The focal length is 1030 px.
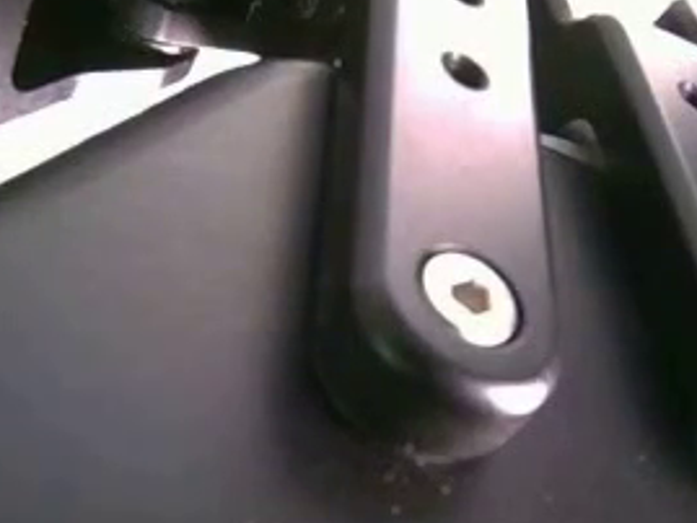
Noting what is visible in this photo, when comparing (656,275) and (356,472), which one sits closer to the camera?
(356,472)

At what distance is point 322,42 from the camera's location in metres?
0.132

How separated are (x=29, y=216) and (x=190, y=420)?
0.75 inches

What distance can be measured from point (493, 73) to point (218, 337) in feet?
0.135

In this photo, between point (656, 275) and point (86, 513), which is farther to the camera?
point (656, 275)

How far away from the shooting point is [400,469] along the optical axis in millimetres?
71

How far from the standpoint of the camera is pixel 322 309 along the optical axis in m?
0.076

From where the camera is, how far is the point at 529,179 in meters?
0.089

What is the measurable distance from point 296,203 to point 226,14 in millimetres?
54

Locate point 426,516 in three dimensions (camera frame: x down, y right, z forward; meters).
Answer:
(0.018, 0.005, 0.069)

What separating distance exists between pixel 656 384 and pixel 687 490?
0.011 meters

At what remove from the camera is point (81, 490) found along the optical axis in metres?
0.061

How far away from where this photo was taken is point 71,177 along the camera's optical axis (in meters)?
0.077

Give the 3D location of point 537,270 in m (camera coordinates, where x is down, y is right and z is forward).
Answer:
(0.001, 0.015, 0.081)

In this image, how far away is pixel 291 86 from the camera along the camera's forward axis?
9.6cm

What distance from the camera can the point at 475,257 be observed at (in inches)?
3.11

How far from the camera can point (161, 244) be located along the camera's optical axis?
7.7cm

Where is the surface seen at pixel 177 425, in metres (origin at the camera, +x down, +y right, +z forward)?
(0.011, -0.011, 0.067)

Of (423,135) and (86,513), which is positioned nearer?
(86,513)

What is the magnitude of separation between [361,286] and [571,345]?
24mm
